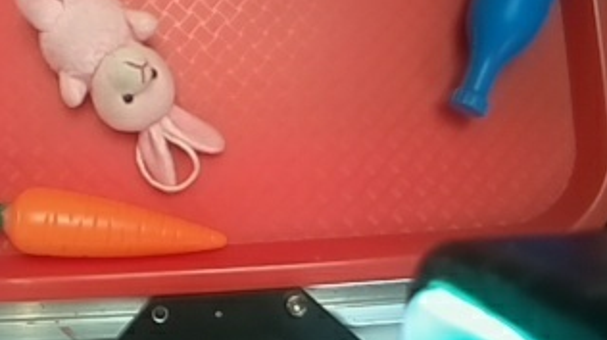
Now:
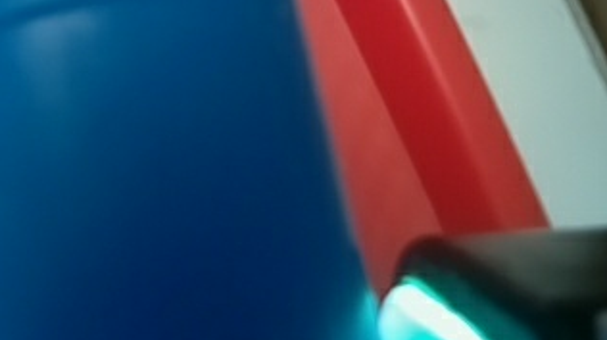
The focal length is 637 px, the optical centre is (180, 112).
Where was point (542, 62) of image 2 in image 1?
out of view
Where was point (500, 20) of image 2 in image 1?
out of view
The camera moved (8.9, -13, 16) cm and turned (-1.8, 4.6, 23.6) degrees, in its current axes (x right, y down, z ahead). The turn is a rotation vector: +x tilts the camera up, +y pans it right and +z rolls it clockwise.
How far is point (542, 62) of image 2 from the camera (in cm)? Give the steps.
Match in image 1: out of view, so can't triangulate
Depth by eye ~ 18.8 cm
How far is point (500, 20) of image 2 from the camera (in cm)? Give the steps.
Match in image 1: out of view, so can't triangulate
Depth by eye ~ 18.8 cm
